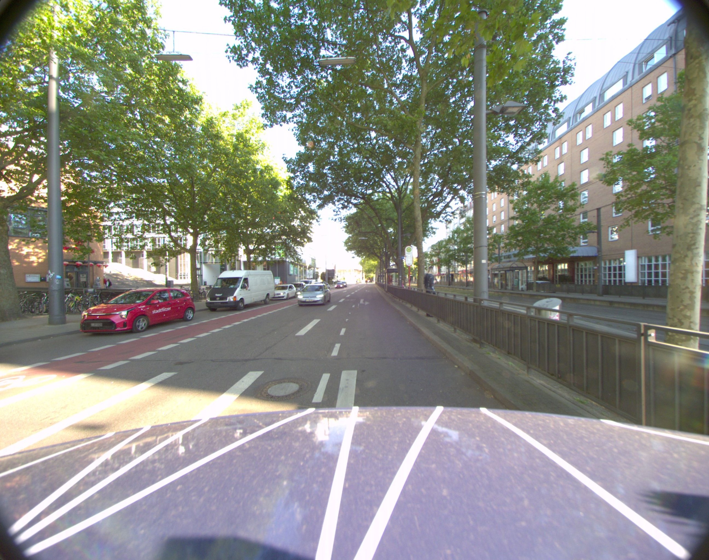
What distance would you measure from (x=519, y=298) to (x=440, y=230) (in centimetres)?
2442

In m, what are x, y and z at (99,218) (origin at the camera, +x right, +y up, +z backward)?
(-20.75, 5.21, -20.20)

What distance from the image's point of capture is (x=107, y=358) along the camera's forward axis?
5948 mm

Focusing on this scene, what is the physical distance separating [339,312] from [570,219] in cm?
2476

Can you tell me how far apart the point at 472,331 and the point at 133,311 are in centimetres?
1028

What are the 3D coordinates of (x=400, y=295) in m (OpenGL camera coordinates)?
(2.77, -0.78, -15.27)

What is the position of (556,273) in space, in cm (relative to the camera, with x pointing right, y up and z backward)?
(3109, 148, -3862)

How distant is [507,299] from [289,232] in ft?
76.2

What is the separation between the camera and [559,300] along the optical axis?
57.2 feet

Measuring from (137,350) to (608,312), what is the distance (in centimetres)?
1895

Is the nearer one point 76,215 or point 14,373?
point 14,373

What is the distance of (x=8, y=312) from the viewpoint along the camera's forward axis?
10.5 m

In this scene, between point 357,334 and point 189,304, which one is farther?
point 189,304

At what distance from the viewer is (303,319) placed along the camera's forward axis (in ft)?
36.4

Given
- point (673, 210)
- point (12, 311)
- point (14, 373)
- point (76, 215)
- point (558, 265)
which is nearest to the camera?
point (14, 373)

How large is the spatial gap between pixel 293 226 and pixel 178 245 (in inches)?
515

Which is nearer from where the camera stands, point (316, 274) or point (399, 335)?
point (399, 335)

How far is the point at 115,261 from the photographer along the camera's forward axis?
62253 millimetres

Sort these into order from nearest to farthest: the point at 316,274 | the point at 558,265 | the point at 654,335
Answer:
the point at 654,335 < the point at 558,265 < the point at 316,274

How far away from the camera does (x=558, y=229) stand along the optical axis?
21426 millimetres

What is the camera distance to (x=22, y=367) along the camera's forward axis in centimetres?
545

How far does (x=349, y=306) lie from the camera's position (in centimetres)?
1639

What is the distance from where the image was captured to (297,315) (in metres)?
12.8
